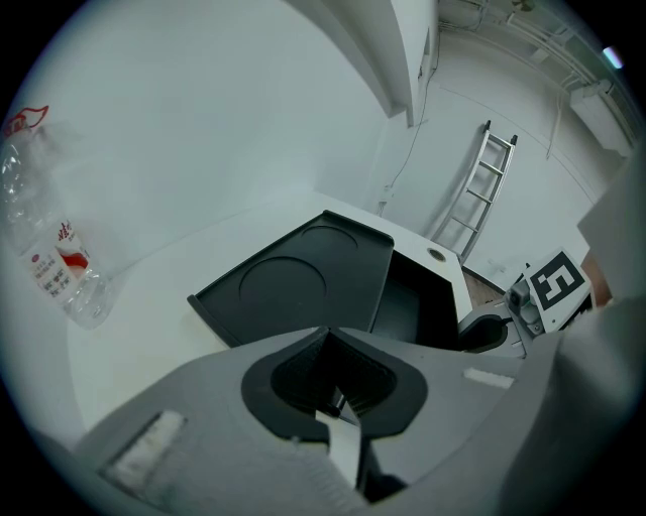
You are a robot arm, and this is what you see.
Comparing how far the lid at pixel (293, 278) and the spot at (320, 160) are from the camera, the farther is the spot at (320, 160).
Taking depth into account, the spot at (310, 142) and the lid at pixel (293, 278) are 494 mm apart.
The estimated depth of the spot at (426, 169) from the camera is 1424 mm.
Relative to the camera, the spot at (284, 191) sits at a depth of 464 mm.
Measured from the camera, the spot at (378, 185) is 1516 mm away.
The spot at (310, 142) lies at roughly 435 mm from the camera.
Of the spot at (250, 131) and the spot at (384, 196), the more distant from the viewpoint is the spot at (384, 196).
